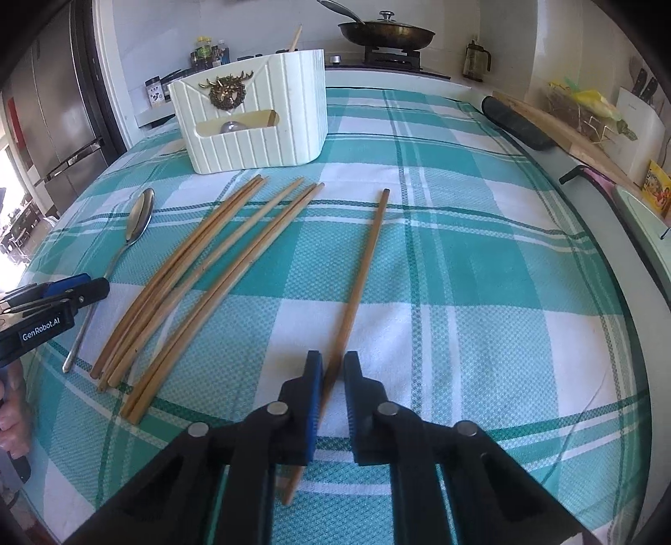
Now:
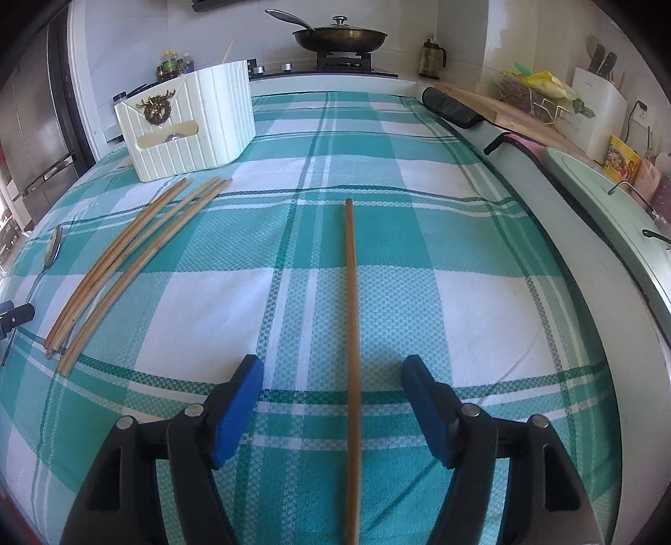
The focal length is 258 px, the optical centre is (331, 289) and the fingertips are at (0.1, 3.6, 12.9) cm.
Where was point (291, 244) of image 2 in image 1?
[420, 275]
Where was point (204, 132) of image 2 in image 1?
[286, 124]
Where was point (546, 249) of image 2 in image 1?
[612, 288]
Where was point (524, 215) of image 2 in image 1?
[595, 252]
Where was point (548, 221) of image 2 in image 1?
[615, 262]
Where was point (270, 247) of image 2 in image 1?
[400, 277]
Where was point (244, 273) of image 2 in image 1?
[379, 308]
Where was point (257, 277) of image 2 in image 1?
[395, 314]
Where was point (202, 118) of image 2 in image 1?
[285, 108]
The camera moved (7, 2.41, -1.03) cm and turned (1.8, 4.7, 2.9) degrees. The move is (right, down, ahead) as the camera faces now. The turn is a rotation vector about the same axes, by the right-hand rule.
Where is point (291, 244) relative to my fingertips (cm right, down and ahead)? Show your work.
Match in image 1: (420, 275)
Lens distortion: small
Without the rotation = (420, 275) rotated by (-1.8, -4.7, -2.9) degrees = (396, 280)
Parallax in x = 396 - 291 = 105 px
Pixels from centre = 396 - 331 = 65 px
Depth = (focal length × move right - pixels from centre × move ahead) / parallax = (258 × 7 - 65 × (-1.03)) / 105 = (1806 - (-66.95)) / 105 = 1872.95 / 105 = 17.8 cm
Right of the camera = (x - centre x) × depth / focal length = (291 - 331) × 17.8 / 258 = -2.8 cm
Down from the camera = (y - centre y) × depth / focal length = (244 - 289) × 17.8 / 258 = -3.1 cm
From the fingertips = (right, down, depth) - fingertips = (-2.8, -3.1, 17.8) - (0.1, 3.6, 12.9) = (-2.9, -6.7, 4.9) cm
Would the fingertips close on that exact spot? no
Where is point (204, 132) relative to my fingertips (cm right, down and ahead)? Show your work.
Match in image 1: (286, 124)
Lens distortion: too large to triangulate
Estimated depth ≈ 21.6 cm
Right of the camera ≈ -13.7 cm
Down from the camera ≈ -17.1 cm
From the fingertips = (right, down, depth) - fingertips = (-13.7, -17.1, 21.6) - (0.1, 3.6, 12.9) = (-13.8, -20.7, 8.7) cm
Would the fingertips close on that exact spot? no
